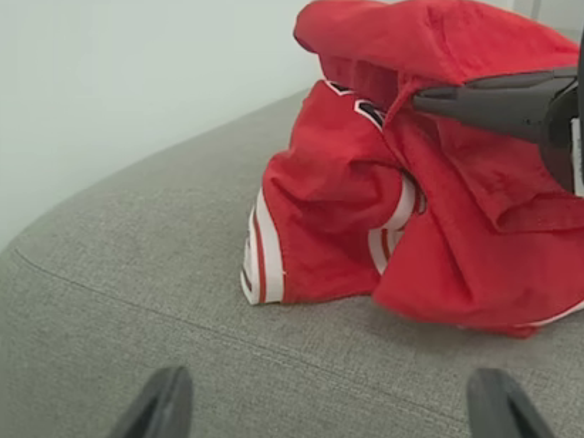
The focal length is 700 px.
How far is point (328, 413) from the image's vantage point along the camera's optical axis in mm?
349

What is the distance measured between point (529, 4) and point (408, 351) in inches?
41.87

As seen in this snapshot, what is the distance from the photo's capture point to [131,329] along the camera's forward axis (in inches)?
15.66

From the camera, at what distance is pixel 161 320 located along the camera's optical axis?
395 mm

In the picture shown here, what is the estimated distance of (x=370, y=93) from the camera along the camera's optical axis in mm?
376

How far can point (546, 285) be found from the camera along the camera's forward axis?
336mm

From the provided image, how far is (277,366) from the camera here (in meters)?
0.364

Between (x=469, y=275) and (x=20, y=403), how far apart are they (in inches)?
11.52

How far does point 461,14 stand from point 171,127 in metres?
0.382

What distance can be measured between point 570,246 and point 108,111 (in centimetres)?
41.1

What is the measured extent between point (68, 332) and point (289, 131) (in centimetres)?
27.8

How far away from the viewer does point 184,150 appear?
57.9cm

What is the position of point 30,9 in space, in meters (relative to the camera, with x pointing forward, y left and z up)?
(0.524, 0.181, 0.142)

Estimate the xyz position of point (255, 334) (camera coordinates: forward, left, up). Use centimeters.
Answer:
(37.6, 2.0, -6.3)

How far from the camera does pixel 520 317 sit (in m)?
0.335

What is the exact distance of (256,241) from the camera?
379mm

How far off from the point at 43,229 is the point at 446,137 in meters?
0.265

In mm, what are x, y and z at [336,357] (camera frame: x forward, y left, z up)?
(360, -23, -73)
